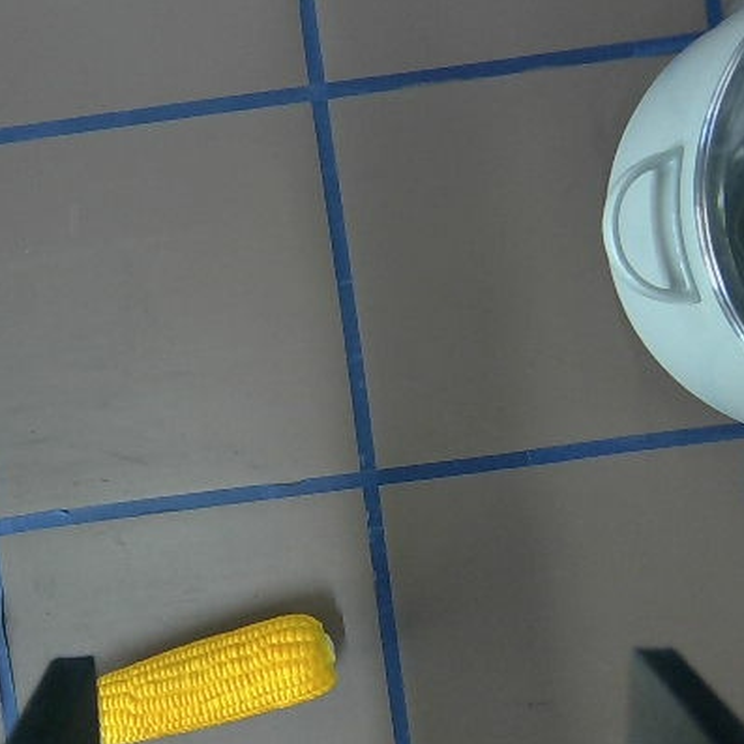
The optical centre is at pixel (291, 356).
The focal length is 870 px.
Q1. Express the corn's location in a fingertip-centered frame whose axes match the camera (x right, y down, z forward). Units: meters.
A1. (-0.053, 0.127, 0.334)

